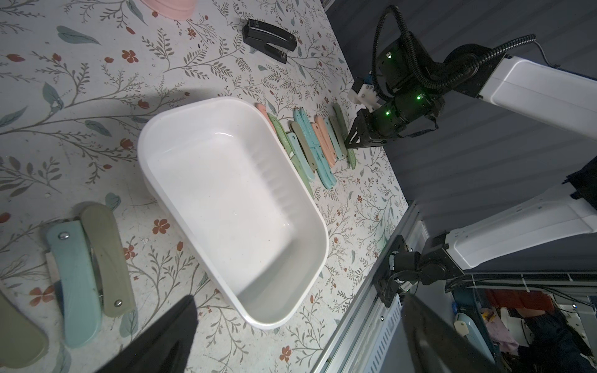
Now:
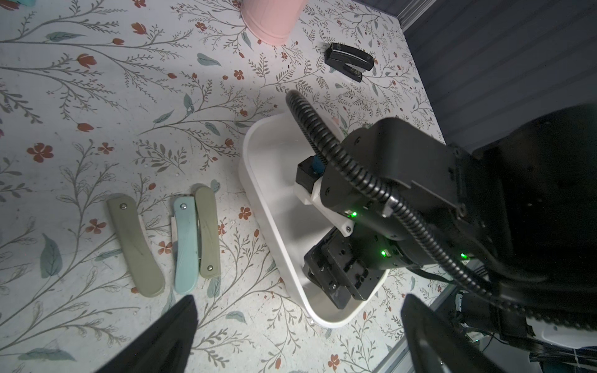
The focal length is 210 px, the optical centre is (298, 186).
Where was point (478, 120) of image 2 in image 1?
hidden
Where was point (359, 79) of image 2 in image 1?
[284, 60]
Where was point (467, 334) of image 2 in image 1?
[400, 286]
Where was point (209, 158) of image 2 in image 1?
[98, 167]
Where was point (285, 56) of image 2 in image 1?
[194, 33]
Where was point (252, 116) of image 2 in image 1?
[156, 108]
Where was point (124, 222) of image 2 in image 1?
out of view
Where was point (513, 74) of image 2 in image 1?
hidden
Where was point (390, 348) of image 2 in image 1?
[338, 321]
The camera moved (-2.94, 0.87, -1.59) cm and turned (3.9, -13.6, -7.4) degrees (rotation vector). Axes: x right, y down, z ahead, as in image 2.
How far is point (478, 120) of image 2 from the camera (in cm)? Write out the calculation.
Match in image 1: hidden, so can't triangulate
Depth ~ 62.7 cm
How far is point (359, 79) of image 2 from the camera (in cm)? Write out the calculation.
Match in image 1: (284, 60)
Lens distortion: small, but non-square pixels can throw off triangulation
Depth ~ 47.8 cm
